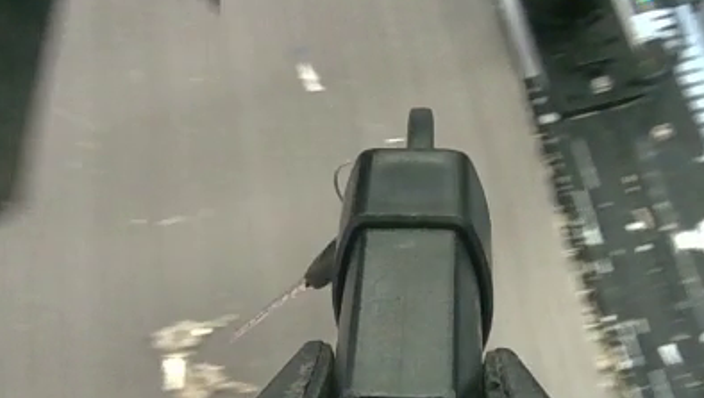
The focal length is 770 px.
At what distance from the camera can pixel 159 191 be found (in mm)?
581

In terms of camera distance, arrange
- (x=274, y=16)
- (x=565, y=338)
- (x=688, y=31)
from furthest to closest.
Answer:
(x=274, y=16) > (x=688, y=31) > (x=565, y=338)

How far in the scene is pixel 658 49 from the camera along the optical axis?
550 mm

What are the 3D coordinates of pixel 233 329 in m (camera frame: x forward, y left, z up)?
(0.517, 0.078, -0.088)

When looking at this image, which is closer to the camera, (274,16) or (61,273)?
(61,273)

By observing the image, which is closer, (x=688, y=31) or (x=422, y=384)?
(x=422, y=384)

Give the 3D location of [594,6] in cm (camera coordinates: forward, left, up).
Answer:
(55.9, -17.5, 13.8)

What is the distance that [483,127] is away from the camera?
0.555 m

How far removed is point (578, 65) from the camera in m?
0.553

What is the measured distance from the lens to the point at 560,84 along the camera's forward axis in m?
0.552

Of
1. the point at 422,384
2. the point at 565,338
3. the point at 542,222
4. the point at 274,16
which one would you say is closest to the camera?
the point at 422,384

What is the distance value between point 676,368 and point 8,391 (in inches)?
17.16

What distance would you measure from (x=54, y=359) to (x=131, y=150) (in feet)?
0.545

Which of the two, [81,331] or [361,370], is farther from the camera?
[81,331]

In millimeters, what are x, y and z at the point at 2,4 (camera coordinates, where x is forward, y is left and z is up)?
(154, 65, 36)

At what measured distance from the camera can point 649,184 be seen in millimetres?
508

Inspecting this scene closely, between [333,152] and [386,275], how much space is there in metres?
0.451

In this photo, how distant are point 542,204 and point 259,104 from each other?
0.227 meters

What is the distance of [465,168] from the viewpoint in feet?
0.447

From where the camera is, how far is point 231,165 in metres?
0.581

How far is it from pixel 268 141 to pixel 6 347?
0.233 m

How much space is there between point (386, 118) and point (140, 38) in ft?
0.738

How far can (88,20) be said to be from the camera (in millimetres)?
677
